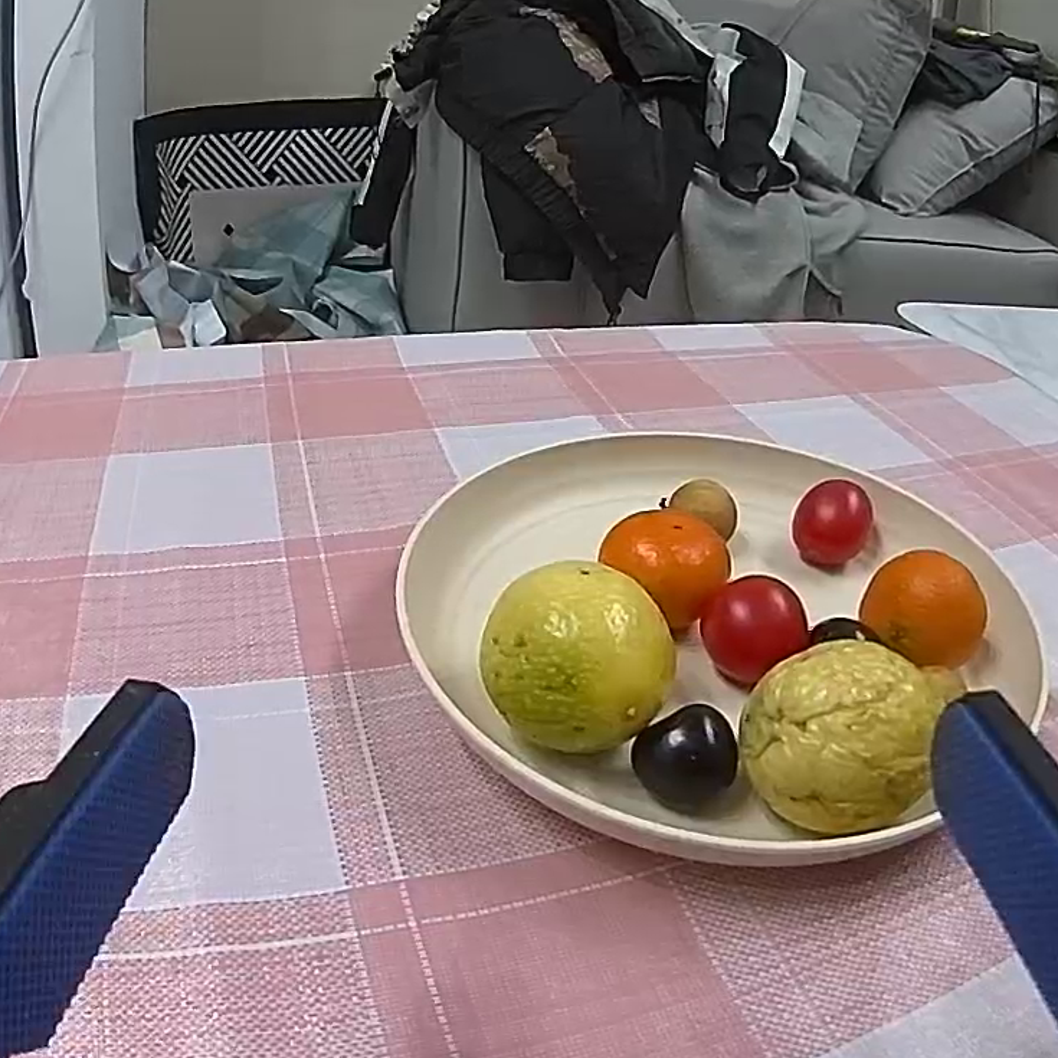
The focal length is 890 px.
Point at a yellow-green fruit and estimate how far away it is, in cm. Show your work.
Location: (579, 658)
Edge pixels: (522, 576), (629, 737)
Span in pixels = sqrt((629 - 522)^2 + (737 - 576)^2) = 193 px
Physical span ≈ 4.7 cm
Depth = focal length * physical span / span in pixels = 890 * 4.7 / 193 = 21.7 cm
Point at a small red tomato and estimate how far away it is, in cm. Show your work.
Location: (754, 625)
Edge pixels: (710, 657), (795, 594)
Span in pixels = sqrt((795 - 710)^2 + (657 - 594)^2) = 106 px
Physical span ≈ 3.0 cm
Depth = focal length * physical span / span in pixels = 890 * 3.0 / 106 = 25.2 cm
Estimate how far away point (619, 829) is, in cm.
17.8
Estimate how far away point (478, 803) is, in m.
0.207
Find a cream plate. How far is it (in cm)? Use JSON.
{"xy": [539, 508], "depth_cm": 31.1}
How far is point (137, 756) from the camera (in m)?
0.091
